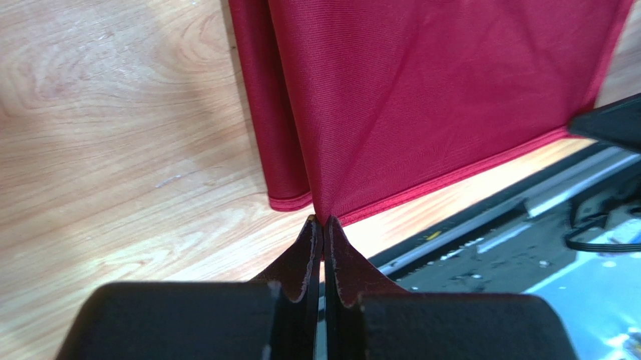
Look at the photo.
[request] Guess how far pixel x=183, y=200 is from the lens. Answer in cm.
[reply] The distance from the camera to pixel x=183, y=200 comes out to 16.6cm.
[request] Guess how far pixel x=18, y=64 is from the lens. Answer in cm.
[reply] The distance from the camera to pixel x=18, y=64 comes out to 11.8cm.
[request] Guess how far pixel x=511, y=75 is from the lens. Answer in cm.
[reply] The distance from the camera to pixel x=511, y=75 comes out to 19.6cm.
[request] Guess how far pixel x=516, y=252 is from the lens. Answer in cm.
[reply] The distance from the camera to pixel x=516, y=252 comes out to 30.0cm.
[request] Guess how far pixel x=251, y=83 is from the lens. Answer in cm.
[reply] The distance from the camera to pixel x=251, y=83 comes out to 14.6cm.
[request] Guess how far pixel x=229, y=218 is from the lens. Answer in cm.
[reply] The distance from the camera to pixel x=229, y=218 comes out to 18.0cm.
